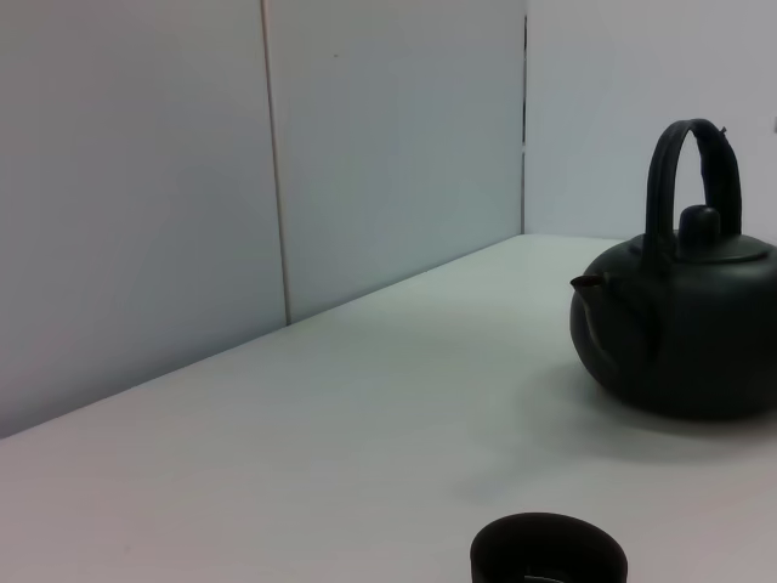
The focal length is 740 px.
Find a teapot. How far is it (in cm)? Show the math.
Pixel: (673, 321)
Edges: (673, 124), (673, 417)
Span in the image = 417 - 124 = 293 px
True span ~ 15.6 cm
Distance from the camera = focal length * true span / span in the image = 740 * 15.6 / 293 = 39.4 cm
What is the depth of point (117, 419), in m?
0.45
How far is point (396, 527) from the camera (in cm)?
32.1
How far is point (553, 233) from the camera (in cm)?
88.5
